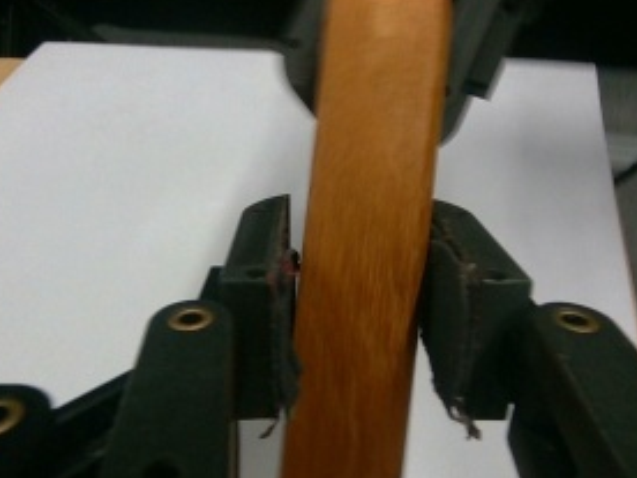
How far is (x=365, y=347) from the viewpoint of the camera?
8.0cm

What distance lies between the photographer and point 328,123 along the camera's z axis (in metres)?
0.081

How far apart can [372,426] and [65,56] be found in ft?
1.666

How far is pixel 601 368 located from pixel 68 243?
0.330m

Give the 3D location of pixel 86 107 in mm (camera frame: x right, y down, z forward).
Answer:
(-197, -111, 415)

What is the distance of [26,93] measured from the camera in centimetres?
43.7

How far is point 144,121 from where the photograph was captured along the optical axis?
397 millimetres

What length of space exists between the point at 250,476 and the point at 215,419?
0.201 meters

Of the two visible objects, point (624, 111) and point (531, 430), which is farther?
point (624, 111)

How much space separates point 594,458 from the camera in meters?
0.051

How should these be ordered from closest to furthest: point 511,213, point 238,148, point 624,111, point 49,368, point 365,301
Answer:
point 365,301
point 49,368
point 511,213
point 238,148
point 624,111

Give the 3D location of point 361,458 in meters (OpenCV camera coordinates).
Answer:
(0.007, 0.035, 0.081)

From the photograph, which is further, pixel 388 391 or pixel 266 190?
pixel 266 190

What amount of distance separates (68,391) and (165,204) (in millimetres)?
133

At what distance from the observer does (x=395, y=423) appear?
0.271 ft

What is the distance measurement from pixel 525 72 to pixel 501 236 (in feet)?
0.562

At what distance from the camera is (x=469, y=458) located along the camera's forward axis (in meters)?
0.228

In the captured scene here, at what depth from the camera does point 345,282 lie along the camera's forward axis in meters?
0.081

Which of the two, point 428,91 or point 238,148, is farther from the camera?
point 238,148

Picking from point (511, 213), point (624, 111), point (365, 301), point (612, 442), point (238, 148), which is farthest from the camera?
point (624, 111)

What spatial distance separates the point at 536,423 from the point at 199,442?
0.144ft

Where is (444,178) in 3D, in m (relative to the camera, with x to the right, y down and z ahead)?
(0.083, -0.040, 0.334)

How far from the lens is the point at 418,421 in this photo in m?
0.240
